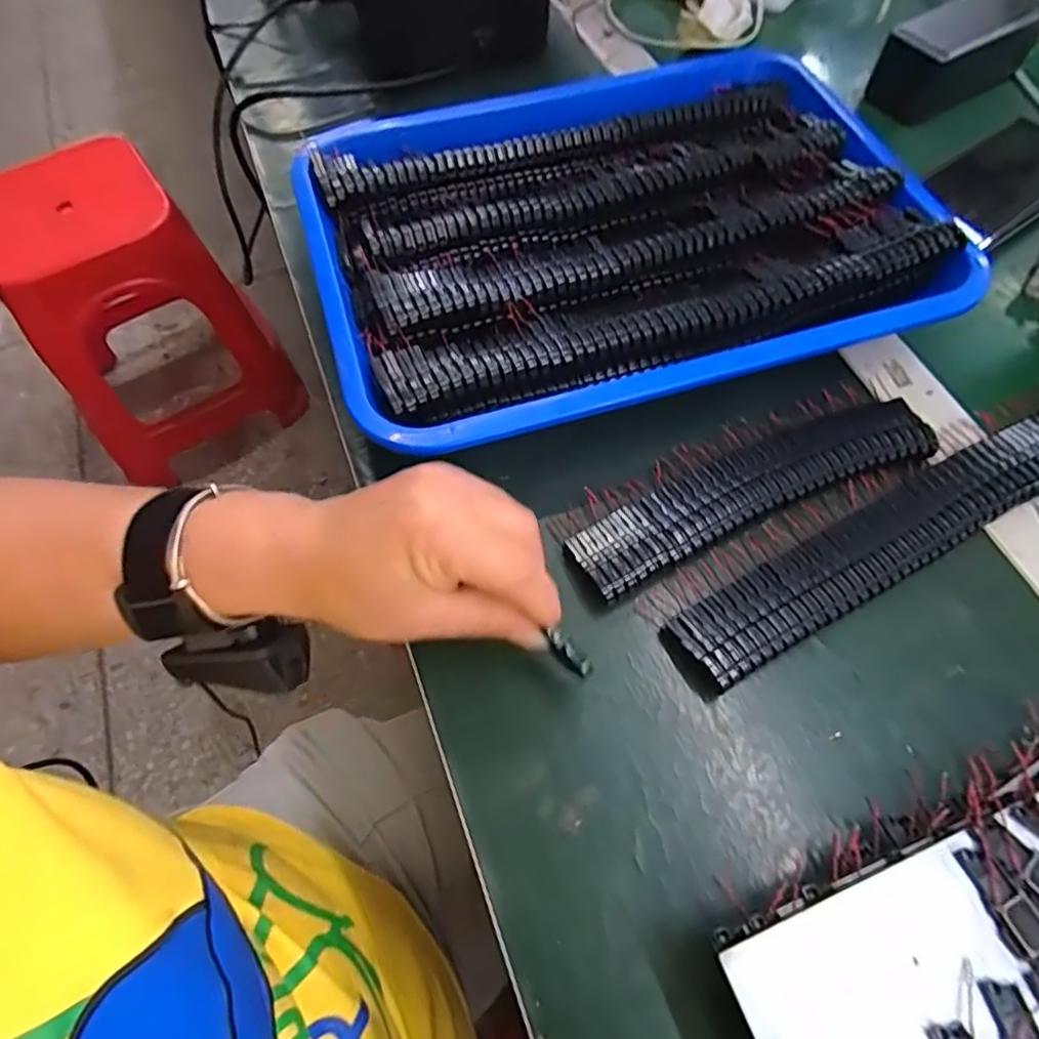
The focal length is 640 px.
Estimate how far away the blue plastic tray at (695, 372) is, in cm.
39.1
